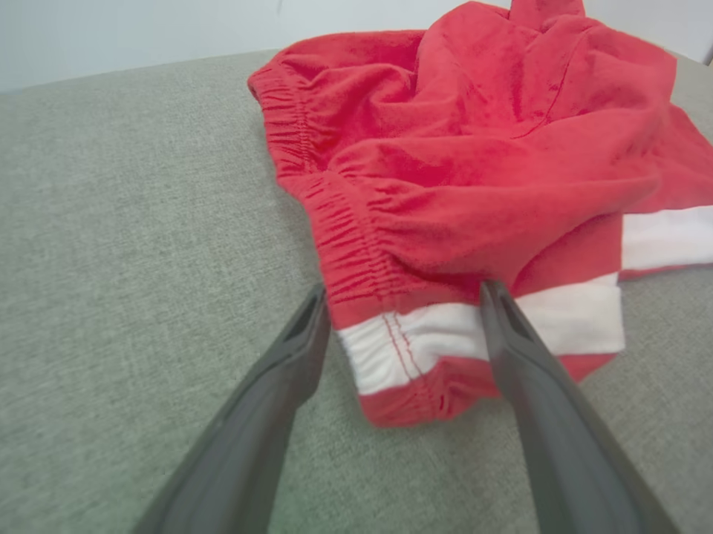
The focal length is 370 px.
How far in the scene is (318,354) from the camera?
8.9 cm

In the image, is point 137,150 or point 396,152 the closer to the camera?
point 396,152

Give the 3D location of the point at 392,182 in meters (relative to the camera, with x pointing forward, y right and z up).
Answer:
(0.109, 0.011, 0.026)

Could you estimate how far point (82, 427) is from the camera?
4.18 inches

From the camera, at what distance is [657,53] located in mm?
169

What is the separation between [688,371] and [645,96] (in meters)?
0.120

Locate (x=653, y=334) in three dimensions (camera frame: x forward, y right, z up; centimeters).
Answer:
(12.8, 11.6, -2.7)

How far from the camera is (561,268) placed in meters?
0.113

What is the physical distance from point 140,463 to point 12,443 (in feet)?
0.117

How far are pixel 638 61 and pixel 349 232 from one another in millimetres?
197

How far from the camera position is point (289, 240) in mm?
146

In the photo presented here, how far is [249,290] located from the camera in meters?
0.133

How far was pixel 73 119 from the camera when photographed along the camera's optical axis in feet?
0.699

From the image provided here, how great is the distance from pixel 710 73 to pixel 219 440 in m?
0.565

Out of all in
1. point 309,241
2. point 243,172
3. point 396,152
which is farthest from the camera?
point 243,172

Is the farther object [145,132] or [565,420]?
[145,132]

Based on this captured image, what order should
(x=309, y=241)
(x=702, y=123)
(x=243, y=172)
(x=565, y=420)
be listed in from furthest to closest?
(x=702, y=123) > (x=243, y=172) > (x=309, y=241) > (x=565, y=420)

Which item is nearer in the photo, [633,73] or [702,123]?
[633,73]

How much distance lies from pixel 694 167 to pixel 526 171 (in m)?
0.126

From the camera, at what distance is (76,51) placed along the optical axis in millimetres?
395

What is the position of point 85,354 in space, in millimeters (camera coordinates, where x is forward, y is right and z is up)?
(118, -82, -27)

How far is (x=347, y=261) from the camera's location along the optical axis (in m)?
0.098

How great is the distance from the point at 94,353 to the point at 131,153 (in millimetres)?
108
